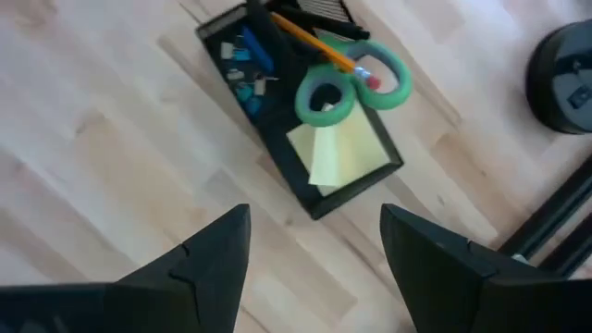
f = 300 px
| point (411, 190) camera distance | 13 in |
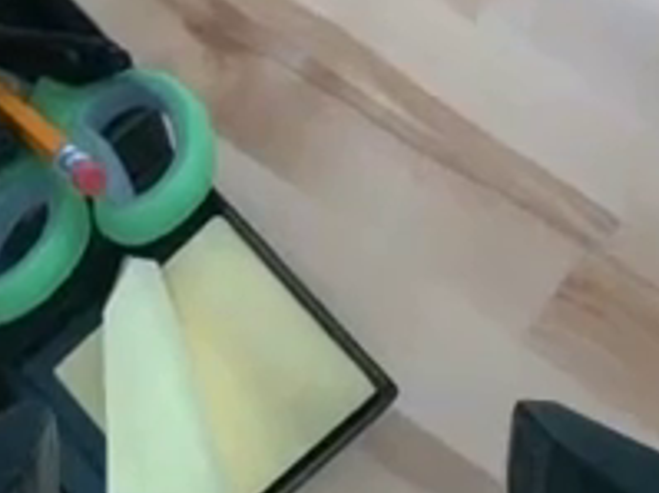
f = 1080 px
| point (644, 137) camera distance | 16 in |
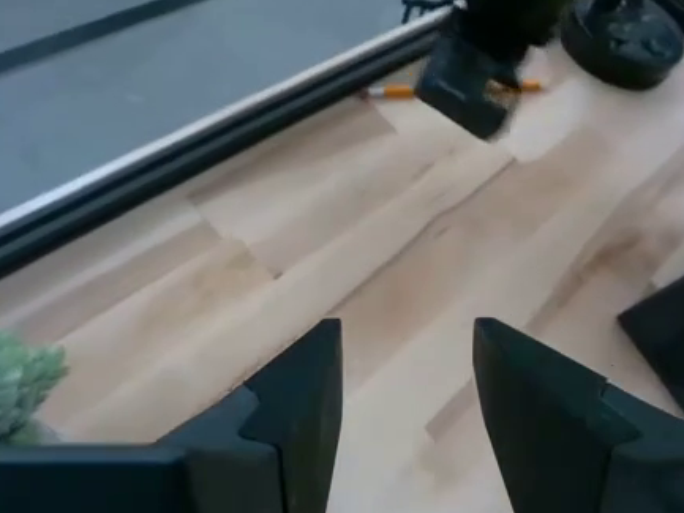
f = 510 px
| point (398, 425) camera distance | 12 in |
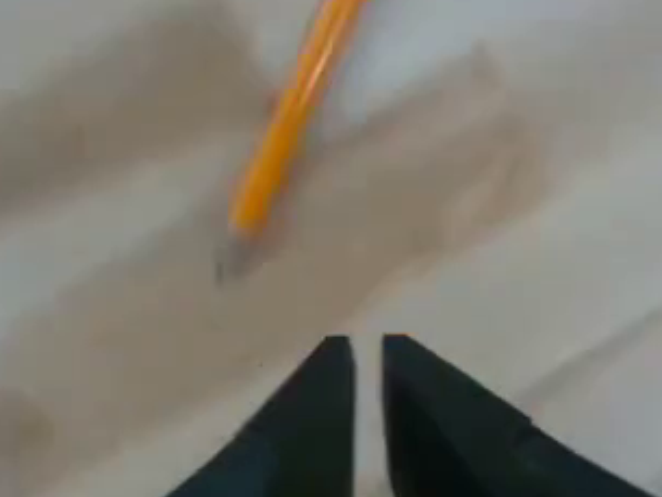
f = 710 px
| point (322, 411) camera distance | 3 in |
